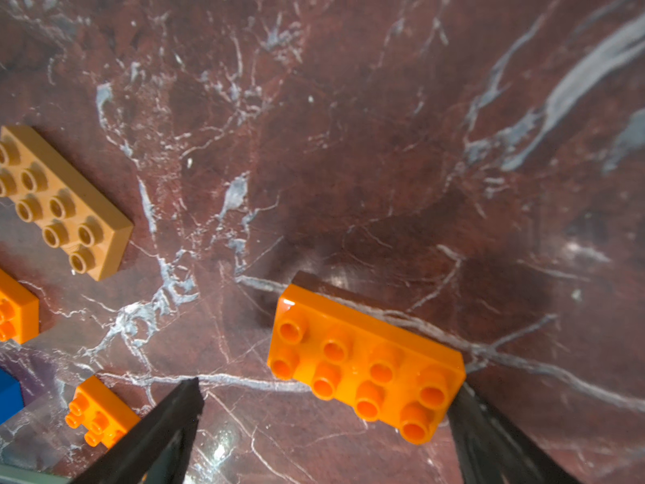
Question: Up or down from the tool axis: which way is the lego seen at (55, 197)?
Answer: Up

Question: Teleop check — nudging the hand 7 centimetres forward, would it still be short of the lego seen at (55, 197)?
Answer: No

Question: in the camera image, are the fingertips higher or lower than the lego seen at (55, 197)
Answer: Lower

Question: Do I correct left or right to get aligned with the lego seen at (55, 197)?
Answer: Left

